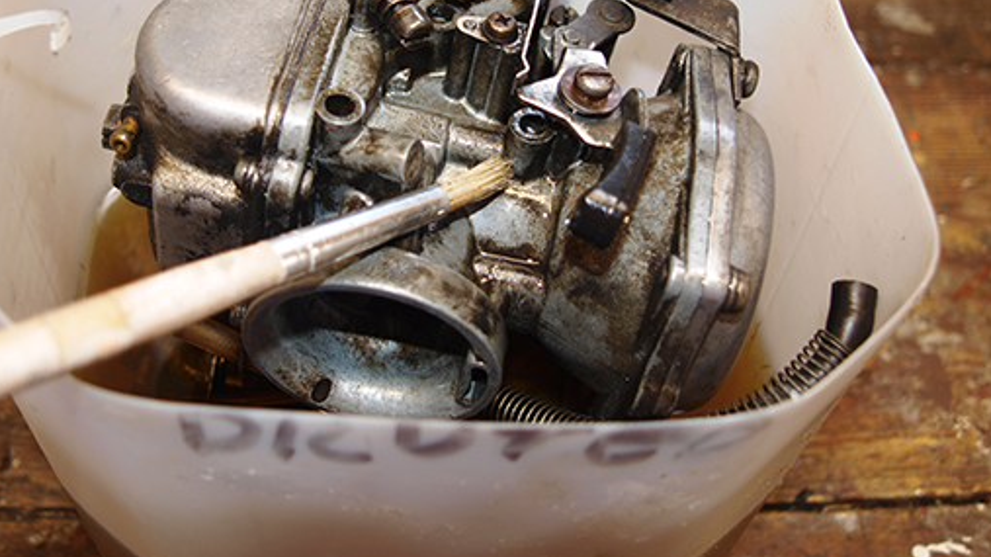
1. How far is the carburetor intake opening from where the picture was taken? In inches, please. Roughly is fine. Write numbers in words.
ten inches
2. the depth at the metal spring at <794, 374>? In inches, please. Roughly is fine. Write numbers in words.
nine inches
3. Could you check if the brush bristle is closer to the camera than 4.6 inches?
no
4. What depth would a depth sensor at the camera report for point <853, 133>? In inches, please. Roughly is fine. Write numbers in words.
ten inches
